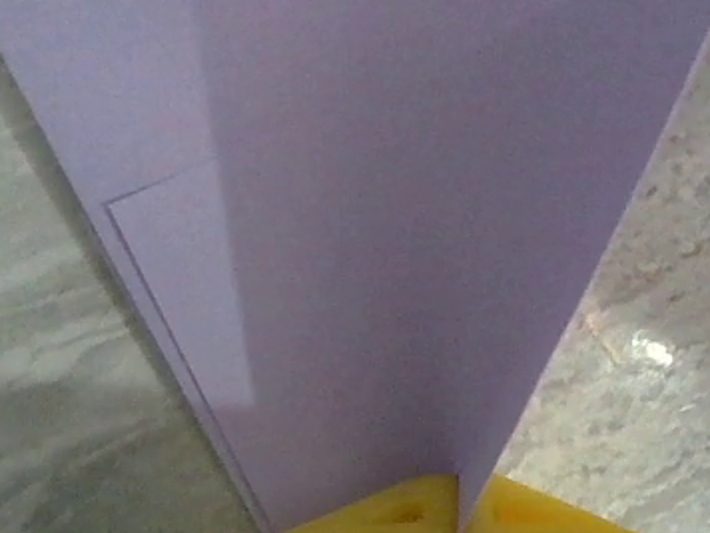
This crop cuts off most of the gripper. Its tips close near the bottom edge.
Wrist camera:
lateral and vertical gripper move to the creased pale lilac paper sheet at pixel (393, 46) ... 0.7cm to the left, 5.2cm up
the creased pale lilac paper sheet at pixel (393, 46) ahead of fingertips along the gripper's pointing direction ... 2.1cm
